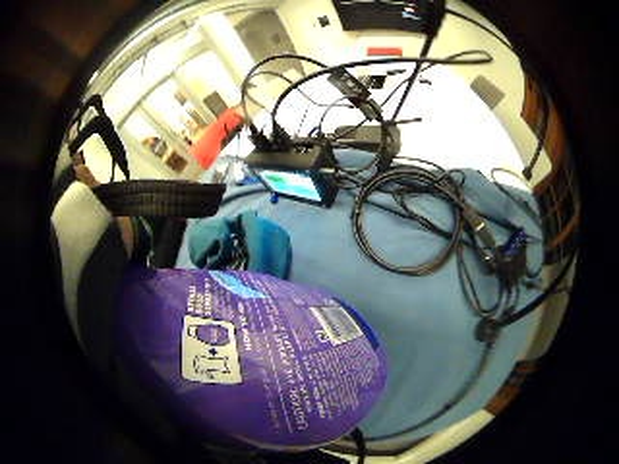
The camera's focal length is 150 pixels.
The spot at pixel column 235, row 171 appears at a camera distance of 392 mm.
Measured in 3D, the distance from the spot at pixel column 219, row 250 to the spot at pixel column 356, row 248 is 185 mm.
Taking depth into account, the spot at pixel column 260, row 227 and the spot at pixel column 343, row 279 are 136 mm apart.
The estimated depth of the spot at pixel column 364, row 153 from the camera is 247 mm.
The distance between the lens and the spot at pixel column 343, row 279 is 184 mm.
A string stretched from the spot at pixel column 376, row 174 to the spot at pixel column 235, row 171 would measure 391 mm.
From the viewpoint of this photo, the spot at pixel column 260, row 227 is 203 mm away.
